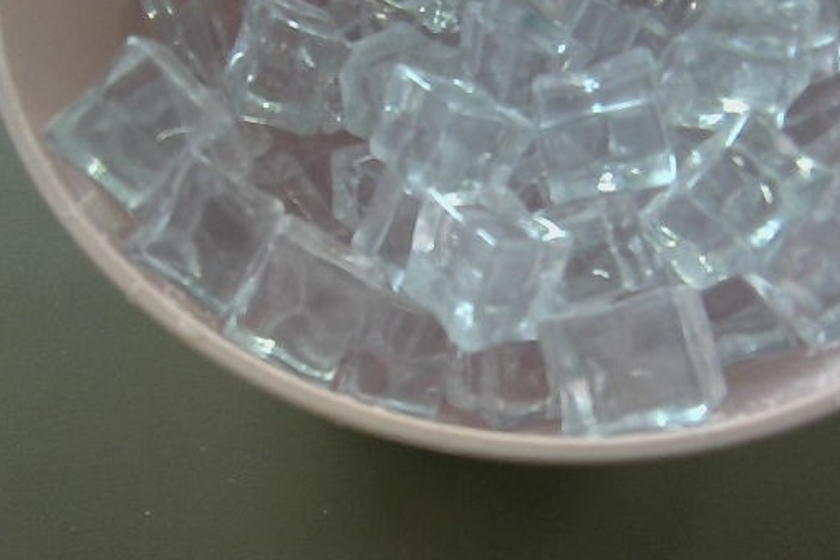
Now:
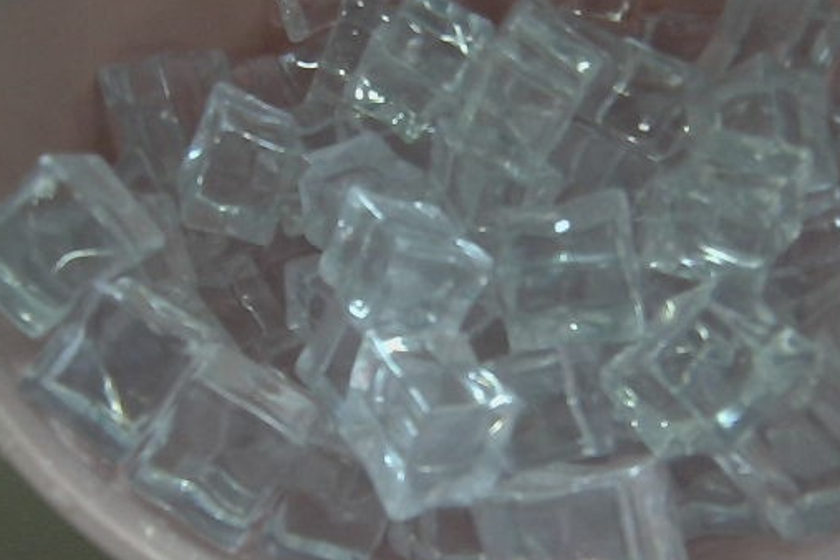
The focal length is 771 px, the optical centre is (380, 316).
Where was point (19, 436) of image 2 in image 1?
[141, 281]
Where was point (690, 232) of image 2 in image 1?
[709, 88]
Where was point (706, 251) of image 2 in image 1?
[725, 102]
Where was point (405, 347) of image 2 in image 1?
[461, 201]
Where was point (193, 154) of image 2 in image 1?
[237, 56]
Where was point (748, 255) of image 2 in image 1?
[764, 102]
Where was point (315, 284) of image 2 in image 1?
[365, 165]
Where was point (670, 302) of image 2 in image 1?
[694, 151]
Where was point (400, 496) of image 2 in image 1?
[469, 336]
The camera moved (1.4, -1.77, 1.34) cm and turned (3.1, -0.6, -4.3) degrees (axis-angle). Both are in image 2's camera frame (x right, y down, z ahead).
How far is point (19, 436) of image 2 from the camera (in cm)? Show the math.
Same point in image 1: (141, 281)
Lens distortion: small
With the camera's turn undone = (141, 281) rotated by (-3.1, 0.6, 4.3) degrees = (152, 305)
Disparity in x = 152 - 19 = 133 px
Pixels from centre = 152 - 380 = -228 px
Depth = (focal length * move right - pixels from centre * move ahead) / disparity = (771 * 1.4 - (-228) * 1.34) / 133 = (1079.4 - (-305.52)) / 133 = 1384.92 / 133 = 10.4 cm
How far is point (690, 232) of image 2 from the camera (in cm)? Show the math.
Same point in image 1: (709, 88)
Lens distortion: small
With the camera's turn undone = (709, 88) rotated by (-3.1, 0.6, 4.3) degrees = (729, 157)
Disparity in y = 157 - 232 = -75 px
Pixels from centre = 157 - 316 = -159 px
Depth = (focal length * move down - pixels from centre * move ahead) / disparity = (771 * (-1.77) - (-159) * 1.34) / (-75) = (-1364.67 - (-213.06)) / (-75) = -1151.61 / (-75) = 15.4 cm
